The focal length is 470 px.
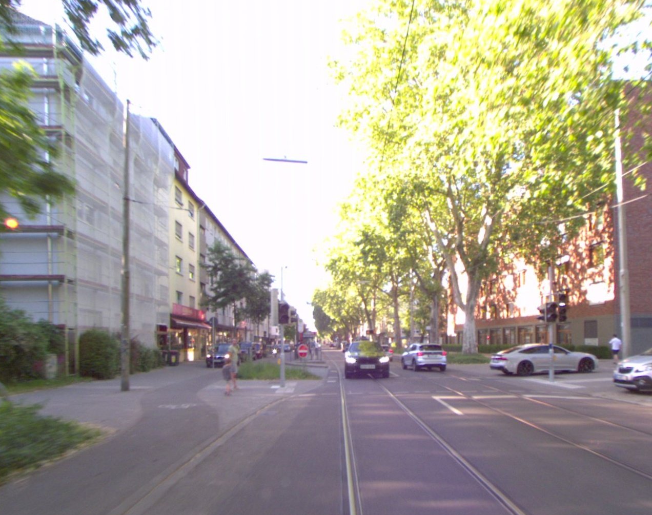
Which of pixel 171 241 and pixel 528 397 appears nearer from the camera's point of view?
pixel 528 397

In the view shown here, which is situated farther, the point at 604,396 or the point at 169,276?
the point at 169,276

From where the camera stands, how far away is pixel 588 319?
36.9 meters

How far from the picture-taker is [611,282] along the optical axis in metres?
34.4

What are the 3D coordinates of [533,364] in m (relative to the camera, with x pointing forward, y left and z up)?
(20.28, -9.41, -4.82)

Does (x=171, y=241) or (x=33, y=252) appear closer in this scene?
(x=33, y=252)

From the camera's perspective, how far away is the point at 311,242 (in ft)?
264

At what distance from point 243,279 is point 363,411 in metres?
30.0

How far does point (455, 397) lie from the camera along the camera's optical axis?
1293cm

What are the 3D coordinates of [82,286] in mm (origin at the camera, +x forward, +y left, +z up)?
(20487, 10429, -1368)

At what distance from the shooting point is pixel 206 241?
4798 centimetres

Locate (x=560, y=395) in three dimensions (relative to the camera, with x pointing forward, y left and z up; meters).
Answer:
(13.49, -7.18, -4.19)

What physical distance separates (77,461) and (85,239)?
16697 millimetres

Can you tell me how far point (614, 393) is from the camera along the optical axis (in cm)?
1340

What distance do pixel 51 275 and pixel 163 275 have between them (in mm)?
10929

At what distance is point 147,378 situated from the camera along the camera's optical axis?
21544 millimetres

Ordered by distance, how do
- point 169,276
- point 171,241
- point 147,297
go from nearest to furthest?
point 147,297 < point 169,276 < point 171,241

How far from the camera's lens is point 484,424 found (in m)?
8.63

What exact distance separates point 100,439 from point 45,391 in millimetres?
9710

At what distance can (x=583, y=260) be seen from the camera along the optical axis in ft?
126

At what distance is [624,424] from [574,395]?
5503 mm

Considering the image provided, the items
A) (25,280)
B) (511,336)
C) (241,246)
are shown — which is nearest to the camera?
(25,280)

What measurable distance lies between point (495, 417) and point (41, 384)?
1523cm
